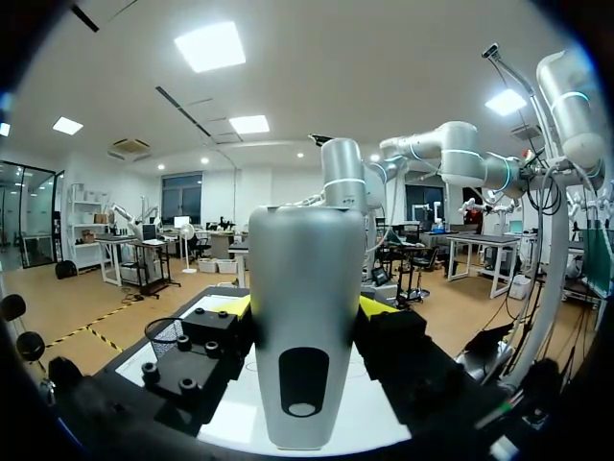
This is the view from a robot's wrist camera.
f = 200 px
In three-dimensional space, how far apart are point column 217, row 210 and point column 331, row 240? 5.72 m
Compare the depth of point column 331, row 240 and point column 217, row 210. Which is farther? point column 217, row 210
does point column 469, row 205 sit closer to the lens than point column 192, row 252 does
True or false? true
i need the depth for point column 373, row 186 0.52 m
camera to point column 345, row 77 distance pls 1.83 m
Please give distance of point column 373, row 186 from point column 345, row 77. 2.05 m
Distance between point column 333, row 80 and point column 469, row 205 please 2.87 m
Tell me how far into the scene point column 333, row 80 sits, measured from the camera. 1.91 m
